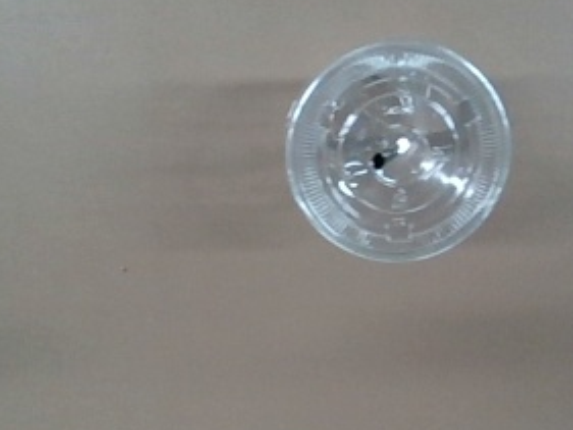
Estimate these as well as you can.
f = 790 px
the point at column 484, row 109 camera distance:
34.8 centimetres
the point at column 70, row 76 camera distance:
48.3 centimetres
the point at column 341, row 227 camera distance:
35.8 centimetres
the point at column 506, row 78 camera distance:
48.3 centimetres
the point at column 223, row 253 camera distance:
50.7 centimetres
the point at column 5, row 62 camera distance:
48.2 centimetres
